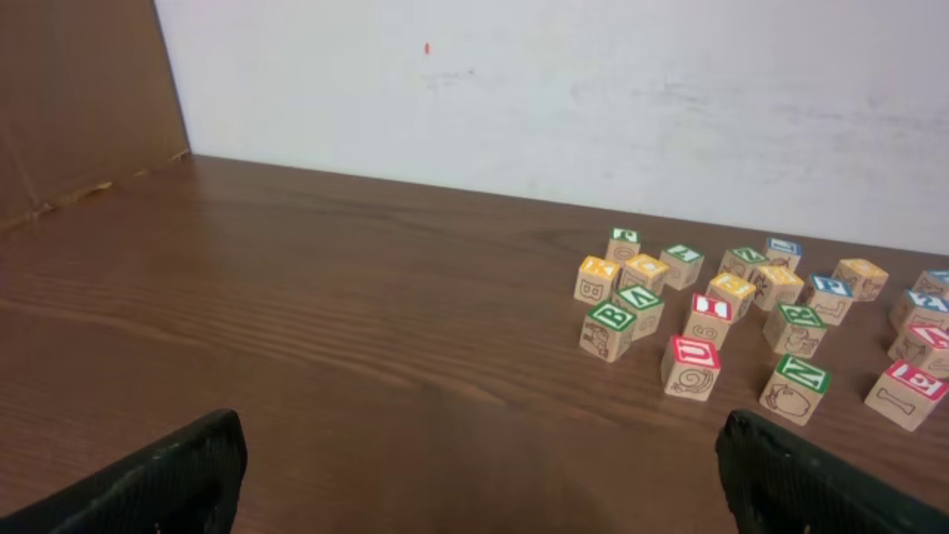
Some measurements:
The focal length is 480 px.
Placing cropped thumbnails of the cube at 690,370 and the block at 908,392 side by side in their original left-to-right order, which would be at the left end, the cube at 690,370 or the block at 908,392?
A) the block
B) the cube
B) the cube
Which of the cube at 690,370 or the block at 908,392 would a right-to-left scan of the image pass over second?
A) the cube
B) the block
A) the cube
